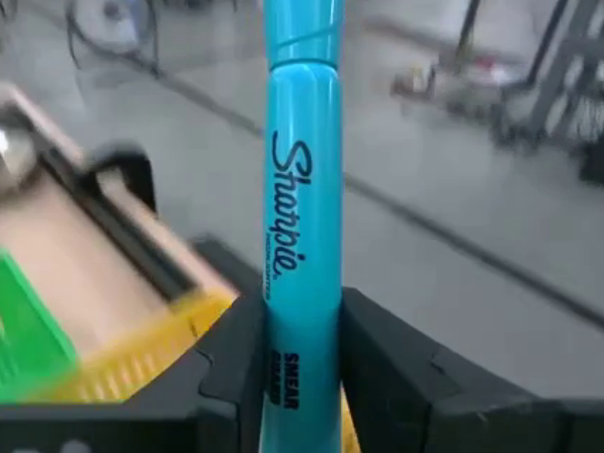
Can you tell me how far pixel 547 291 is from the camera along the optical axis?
1.650 m

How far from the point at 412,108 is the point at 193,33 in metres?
1.983

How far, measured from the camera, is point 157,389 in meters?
0.060

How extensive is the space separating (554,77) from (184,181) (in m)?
1.991

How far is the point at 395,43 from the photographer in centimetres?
383.8

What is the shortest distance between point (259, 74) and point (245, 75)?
103 millimetres

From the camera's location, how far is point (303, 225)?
0.091 m

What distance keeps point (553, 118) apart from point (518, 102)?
224 millimetres

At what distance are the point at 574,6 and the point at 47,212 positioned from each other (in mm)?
2968

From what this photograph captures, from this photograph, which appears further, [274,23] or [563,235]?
[563,235]

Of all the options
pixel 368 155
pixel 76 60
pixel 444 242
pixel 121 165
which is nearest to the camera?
pixel 121 165

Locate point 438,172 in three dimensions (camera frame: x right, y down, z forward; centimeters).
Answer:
(63.7, -25.5, 225.1)

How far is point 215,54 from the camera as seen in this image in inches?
131.49

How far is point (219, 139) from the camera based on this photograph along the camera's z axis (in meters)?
2.317

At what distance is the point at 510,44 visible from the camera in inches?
128.04

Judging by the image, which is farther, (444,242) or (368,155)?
(368,155)

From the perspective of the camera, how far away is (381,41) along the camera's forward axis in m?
3.863

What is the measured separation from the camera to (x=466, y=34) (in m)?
3.109

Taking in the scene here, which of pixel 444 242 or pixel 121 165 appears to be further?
pixel 444 242

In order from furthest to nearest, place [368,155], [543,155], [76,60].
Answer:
1. [76,60]
2. [543,155]
3. [368,155]

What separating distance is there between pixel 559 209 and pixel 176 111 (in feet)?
6.378

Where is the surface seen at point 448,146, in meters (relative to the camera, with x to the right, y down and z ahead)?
(0.753, -0.414, 2.485)

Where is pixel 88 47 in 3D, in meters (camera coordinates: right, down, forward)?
(-1.473, -1.238, 3.044)
